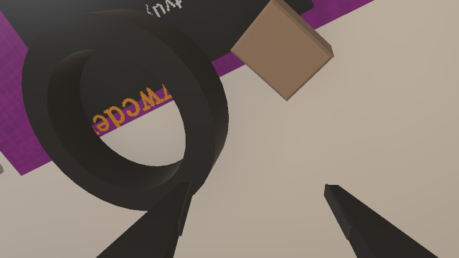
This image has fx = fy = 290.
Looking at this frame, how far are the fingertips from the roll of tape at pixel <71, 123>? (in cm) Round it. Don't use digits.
Eleven centimetres.

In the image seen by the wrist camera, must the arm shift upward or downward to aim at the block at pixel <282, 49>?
Up.

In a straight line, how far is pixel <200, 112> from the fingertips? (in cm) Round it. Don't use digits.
Four centimetres.

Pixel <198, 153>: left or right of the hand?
Left.

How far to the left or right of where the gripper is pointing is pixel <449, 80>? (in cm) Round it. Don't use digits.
Right: eight centimetres.

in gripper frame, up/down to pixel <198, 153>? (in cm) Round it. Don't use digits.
Up: one centimetre.

